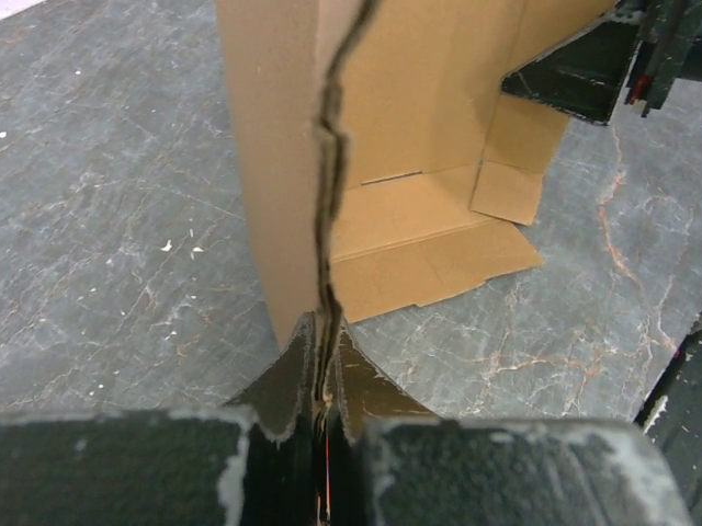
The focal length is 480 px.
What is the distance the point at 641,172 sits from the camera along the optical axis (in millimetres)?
472

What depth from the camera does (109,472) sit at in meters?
0.03

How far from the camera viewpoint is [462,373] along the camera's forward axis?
35.7 cm

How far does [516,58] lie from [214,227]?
265mm

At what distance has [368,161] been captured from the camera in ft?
1.30

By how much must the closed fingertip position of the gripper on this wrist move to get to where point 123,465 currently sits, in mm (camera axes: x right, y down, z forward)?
(-6, -5, -118)

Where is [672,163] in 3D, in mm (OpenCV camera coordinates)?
(319, -99, 481)

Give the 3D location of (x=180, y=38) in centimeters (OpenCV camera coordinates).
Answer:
(-18.4, -24.1, 50.0)

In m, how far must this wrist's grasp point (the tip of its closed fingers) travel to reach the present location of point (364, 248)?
0.25

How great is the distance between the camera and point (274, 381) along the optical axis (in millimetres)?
92

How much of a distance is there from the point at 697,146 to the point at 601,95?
27.2 cm

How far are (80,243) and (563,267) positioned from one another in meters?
0.40

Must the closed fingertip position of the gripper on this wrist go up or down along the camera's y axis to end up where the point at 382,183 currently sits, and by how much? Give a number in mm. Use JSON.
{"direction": "up", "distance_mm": 89}

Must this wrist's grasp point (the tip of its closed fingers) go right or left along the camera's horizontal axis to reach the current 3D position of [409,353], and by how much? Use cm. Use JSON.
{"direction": "right", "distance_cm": 5.2}

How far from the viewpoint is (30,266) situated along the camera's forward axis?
0.36m

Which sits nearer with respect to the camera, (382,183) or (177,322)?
(177,322)

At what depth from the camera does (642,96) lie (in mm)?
303

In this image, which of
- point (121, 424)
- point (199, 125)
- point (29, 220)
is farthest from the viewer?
point (199, 125)

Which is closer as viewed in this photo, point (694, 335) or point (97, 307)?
point (97, 307)

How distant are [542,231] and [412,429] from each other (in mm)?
428

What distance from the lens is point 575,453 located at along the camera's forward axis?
33 millimetres

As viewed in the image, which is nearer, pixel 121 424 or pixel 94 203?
pixel 121 424

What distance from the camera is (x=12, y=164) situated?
0.40 meters

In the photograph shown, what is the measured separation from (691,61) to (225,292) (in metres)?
0.34

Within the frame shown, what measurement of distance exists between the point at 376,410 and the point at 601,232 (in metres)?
0.42

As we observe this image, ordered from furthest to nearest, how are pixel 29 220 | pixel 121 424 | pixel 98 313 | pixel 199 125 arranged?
pixel 199 125 > pixel 29 220 > pixel 98 313 > pixel 121 424

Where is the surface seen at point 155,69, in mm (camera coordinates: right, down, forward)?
(-201, -198, 475)
